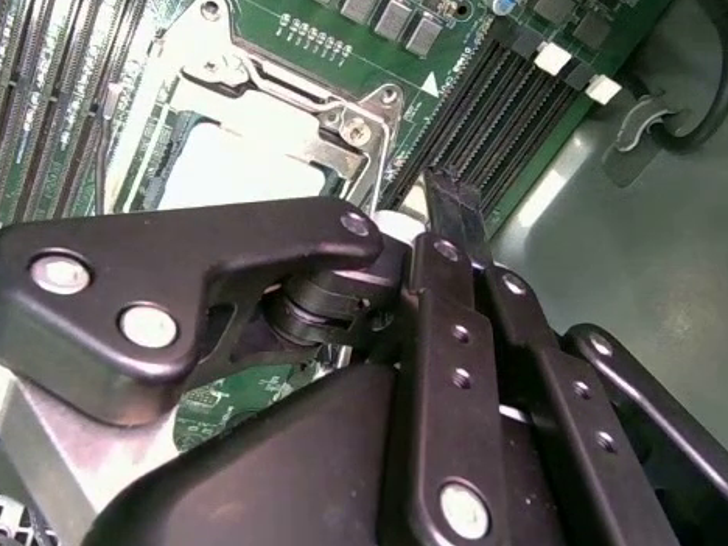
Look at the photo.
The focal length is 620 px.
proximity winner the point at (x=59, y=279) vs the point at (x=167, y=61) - The point at (x=59, y=279).
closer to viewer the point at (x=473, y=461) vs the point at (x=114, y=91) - The point at (x=473, y=461).
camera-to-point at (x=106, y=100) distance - 174 mm.
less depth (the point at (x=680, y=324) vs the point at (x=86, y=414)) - The point at (x=86, y=414).
